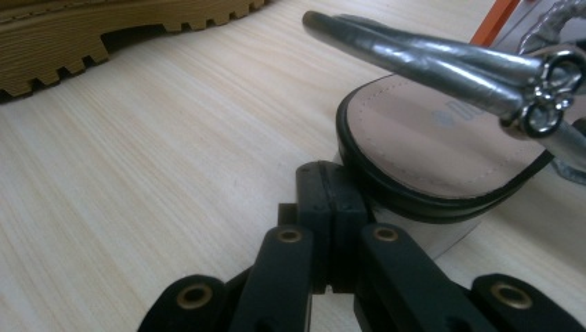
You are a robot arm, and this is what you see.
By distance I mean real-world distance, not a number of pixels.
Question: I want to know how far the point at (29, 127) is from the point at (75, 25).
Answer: 2.8 inches

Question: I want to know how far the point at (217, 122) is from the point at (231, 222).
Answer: 2.6 inches

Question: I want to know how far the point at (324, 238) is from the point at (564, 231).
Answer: 4.9 inches

